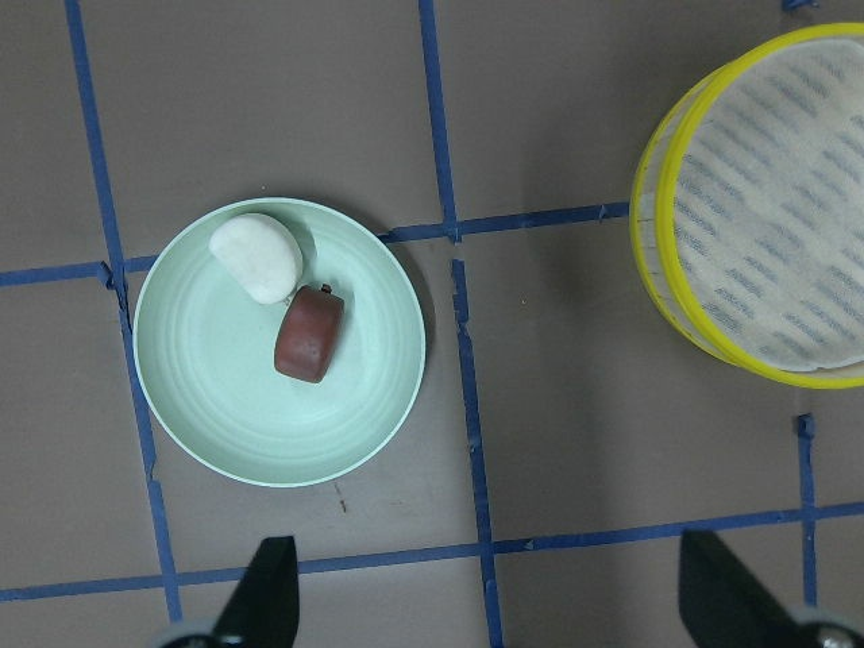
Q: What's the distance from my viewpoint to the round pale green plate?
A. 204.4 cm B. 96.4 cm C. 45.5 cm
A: C
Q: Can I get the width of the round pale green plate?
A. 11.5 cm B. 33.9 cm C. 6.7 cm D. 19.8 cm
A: D
